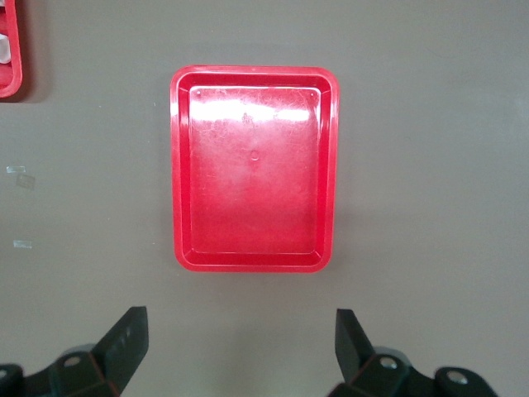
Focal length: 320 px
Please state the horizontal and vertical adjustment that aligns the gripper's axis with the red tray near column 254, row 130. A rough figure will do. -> The gripper should go 1 cm left and 13 cm up.
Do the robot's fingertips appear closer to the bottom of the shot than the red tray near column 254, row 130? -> Yes.
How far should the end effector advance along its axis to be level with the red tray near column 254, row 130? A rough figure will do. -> About 39 cm along the axis.
